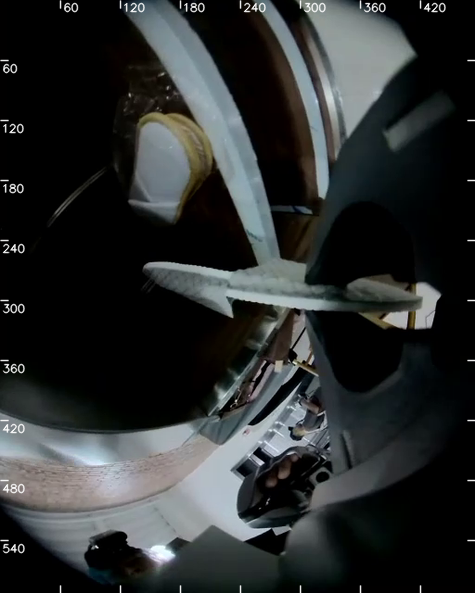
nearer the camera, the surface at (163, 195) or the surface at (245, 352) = surface at (163, 195)
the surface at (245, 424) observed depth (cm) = 48.1
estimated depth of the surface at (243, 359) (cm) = 20.6
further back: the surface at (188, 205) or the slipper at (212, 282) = surface at (188, 205)
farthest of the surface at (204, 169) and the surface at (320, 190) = surface at (320, 190)
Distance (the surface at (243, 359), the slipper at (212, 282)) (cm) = 15.0
